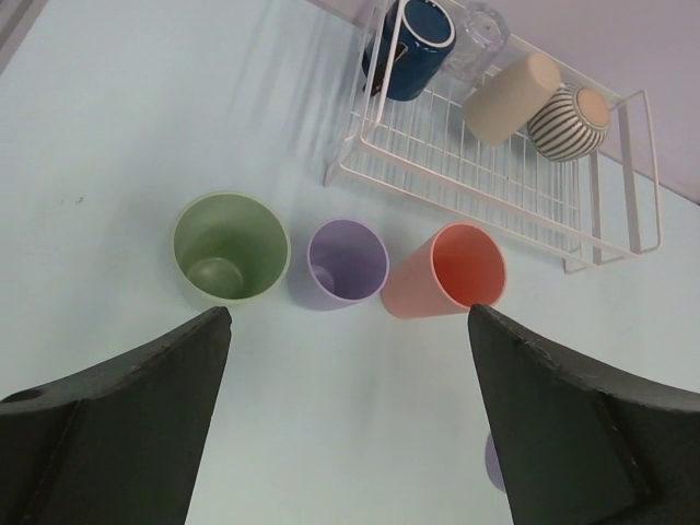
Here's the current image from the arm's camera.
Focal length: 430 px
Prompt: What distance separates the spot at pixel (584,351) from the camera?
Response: Looks like 59.9 cm.

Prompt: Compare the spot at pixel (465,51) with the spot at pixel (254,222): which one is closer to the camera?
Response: The spot at pixel (254,222) is nearer.

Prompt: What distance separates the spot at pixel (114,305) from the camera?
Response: 38.3 cm or so.

